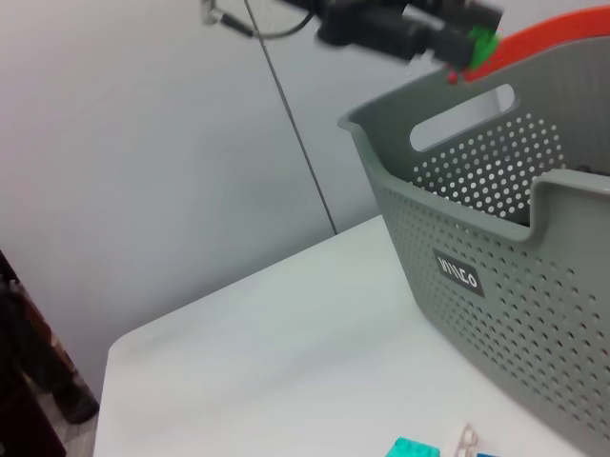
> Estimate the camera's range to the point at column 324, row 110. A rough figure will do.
76 cm, roughly.
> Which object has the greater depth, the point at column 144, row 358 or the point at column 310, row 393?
The point at column 144, row 358.
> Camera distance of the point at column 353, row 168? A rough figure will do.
I'd say 79 cm.
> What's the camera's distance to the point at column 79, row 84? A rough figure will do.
Around 67 cm.
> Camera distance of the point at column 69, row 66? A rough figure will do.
Around 67 cm.
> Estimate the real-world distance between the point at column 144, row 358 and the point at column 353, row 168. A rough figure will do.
About 36 cm, straight-line.
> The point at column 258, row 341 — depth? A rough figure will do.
About 59 cm from the camera.
